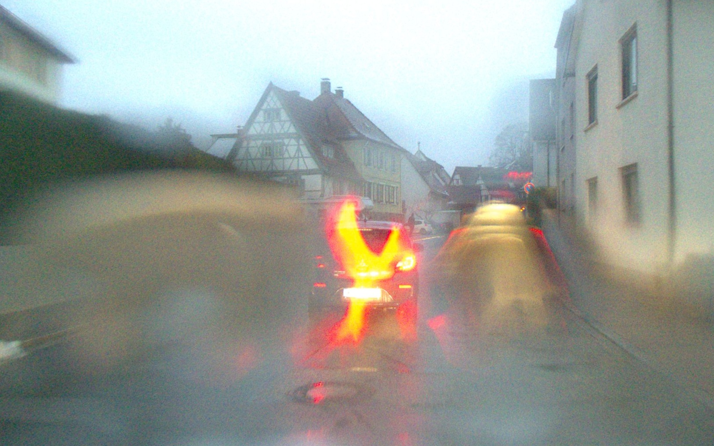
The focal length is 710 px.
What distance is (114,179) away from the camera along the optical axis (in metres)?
13.7

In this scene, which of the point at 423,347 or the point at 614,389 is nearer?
the point at 614,389

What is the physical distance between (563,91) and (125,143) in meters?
24.2

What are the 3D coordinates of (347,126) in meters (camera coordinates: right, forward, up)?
(-0.80, 58.47, 7.59)

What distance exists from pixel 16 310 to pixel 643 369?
878 cm

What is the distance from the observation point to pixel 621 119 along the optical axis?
15.7 metres

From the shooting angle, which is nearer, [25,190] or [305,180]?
[25,190]

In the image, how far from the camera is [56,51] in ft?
123

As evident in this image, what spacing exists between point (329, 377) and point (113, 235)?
20.8 feet

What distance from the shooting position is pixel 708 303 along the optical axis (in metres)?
11.0

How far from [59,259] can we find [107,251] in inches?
62.6

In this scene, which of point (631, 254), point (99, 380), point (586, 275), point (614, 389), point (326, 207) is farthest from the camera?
point (326, 207)

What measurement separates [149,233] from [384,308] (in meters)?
7.67

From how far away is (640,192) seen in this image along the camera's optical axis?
50.9 feet

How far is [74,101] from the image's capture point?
12.5m

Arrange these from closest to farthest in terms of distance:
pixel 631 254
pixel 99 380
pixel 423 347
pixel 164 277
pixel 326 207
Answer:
pixel 423 347, pixel 99 380, pixel 631 254, pixel 164 277, pixel 326 207

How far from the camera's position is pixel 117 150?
13.5 m

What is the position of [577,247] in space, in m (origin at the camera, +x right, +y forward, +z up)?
(6.52, 20.76, -0.68)

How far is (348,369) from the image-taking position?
31.0ft

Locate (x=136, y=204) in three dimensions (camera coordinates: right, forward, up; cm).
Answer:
(-444, 1458, 35)

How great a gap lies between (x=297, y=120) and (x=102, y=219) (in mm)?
39246

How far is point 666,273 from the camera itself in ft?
42.4

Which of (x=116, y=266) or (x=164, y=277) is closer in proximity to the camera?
(x=116, y=266)
